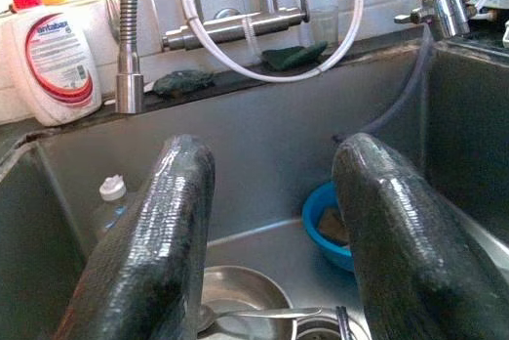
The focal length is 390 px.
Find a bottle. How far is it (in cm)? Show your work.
Location: (53, 65)
Edge pixels: (13, 45), (80, 28)
Span in the image = sqrt((80 - 13)^2 + (45 - 28)^2) = 69 px
True span: about 7.4 cm
Distance = focal length * true span / span in the image = 390 * 7.4 / 69 = 41.8 cm
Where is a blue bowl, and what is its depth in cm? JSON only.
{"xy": [324, 197], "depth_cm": 53.3}
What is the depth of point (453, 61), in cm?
45.9
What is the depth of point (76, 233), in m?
0.488
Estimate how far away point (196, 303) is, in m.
0.071
